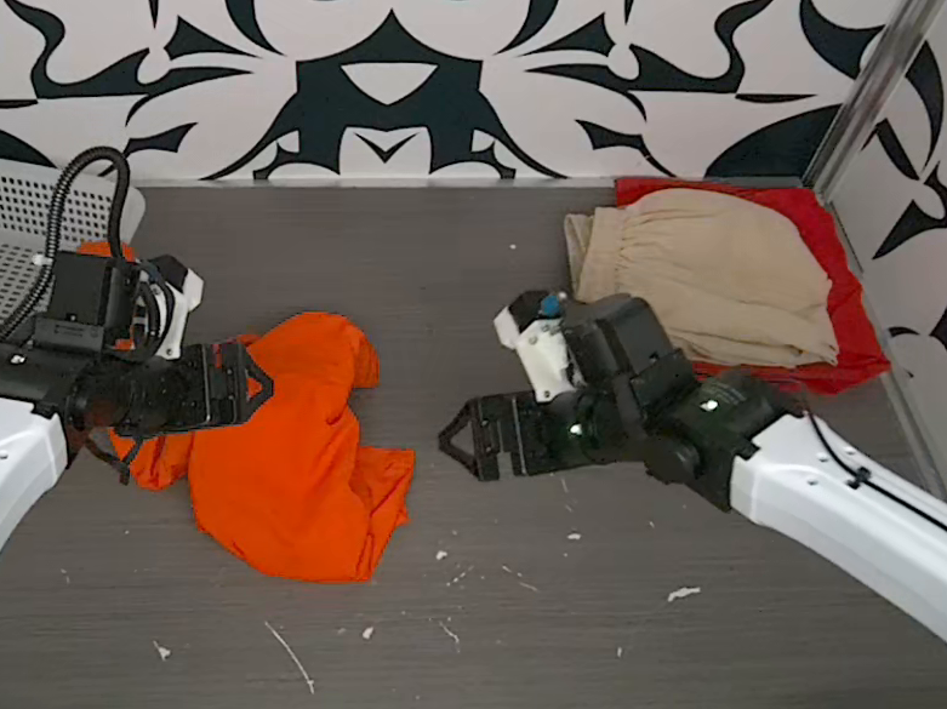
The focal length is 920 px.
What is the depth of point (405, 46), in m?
1.127
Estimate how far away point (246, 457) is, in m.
0.921
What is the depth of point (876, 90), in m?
1.142
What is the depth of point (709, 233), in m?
1.085
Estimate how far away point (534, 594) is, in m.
0.893
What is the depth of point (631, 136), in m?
1.237
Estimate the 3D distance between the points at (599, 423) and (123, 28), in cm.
74.4
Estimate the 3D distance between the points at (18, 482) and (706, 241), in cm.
83.3
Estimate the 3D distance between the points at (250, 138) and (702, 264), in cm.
59.3
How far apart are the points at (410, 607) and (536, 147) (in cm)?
65.3
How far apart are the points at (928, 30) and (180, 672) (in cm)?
107.9
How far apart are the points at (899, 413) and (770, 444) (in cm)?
62.6
